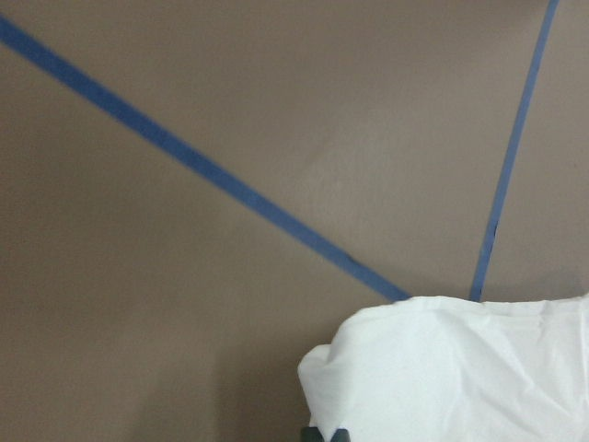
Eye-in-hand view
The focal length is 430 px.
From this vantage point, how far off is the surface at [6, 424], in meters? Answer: ~0.166 meters
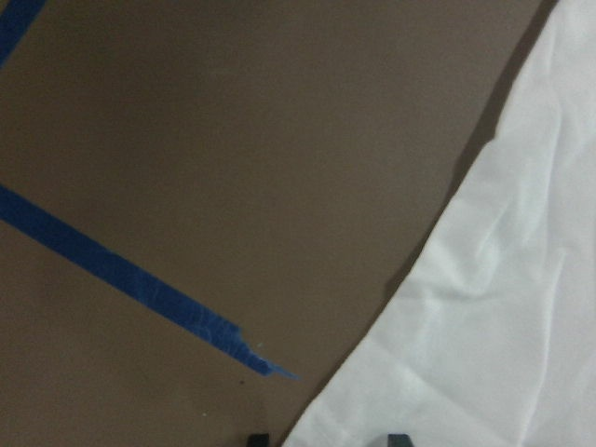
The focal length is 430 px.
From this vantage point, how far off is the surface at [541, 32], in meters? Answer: ~0.163 meters
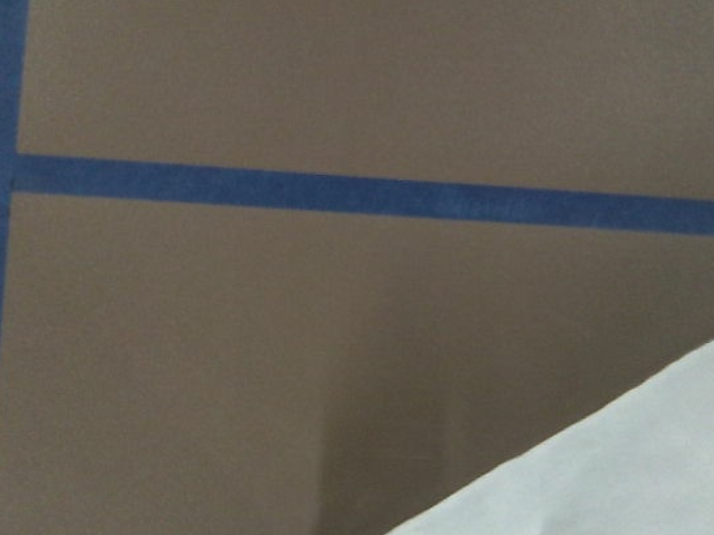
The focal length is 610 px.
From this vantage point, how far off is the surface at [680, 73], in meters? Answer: ~0.170 meters
